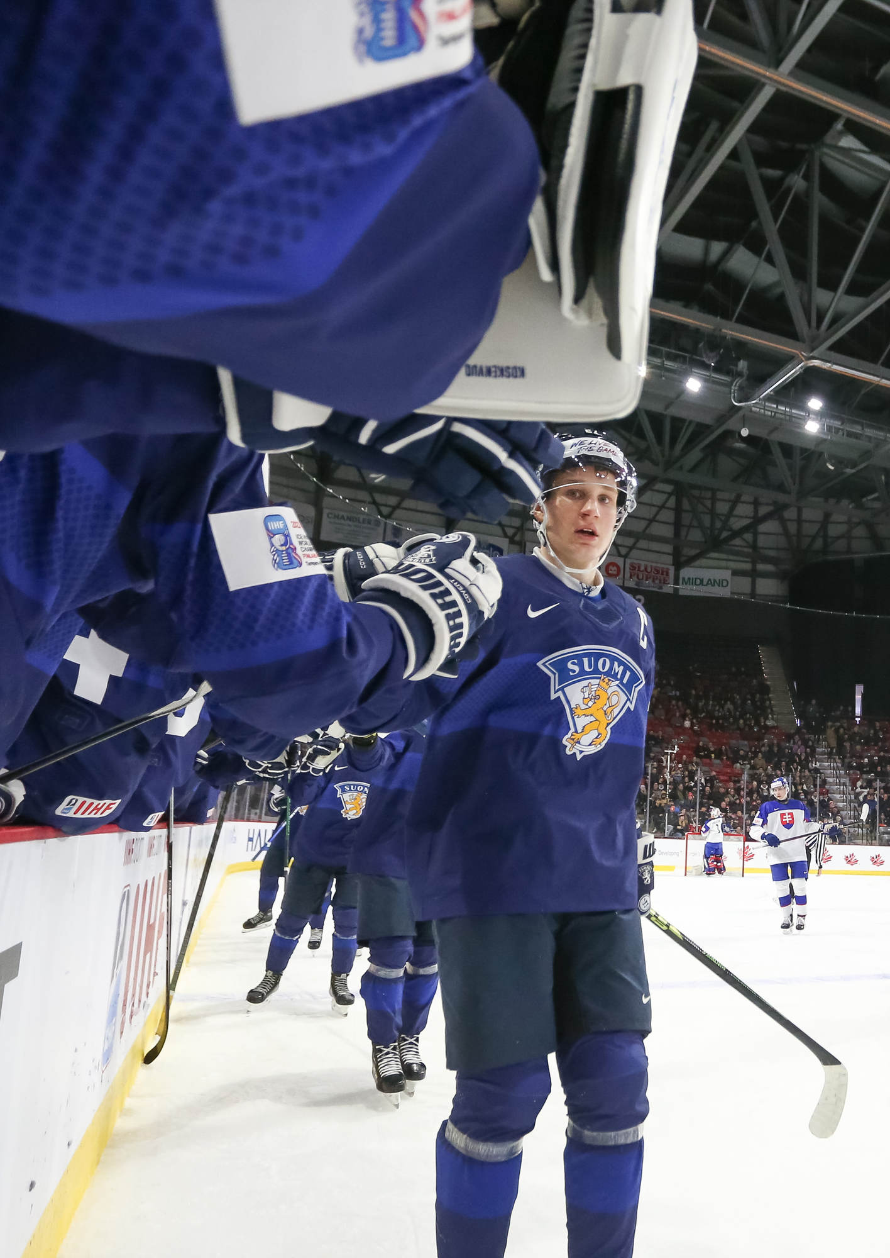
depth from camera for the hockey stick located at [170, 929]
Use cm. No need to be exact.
427 cm
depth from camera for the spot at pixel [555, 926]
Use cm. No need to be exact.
332 cm
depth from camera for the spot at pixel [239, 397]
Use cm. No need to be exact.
192 cm
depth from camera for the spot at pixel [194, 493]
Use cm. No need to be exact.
246 cm
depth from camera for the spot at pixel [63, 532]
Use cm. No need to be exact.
238 cm
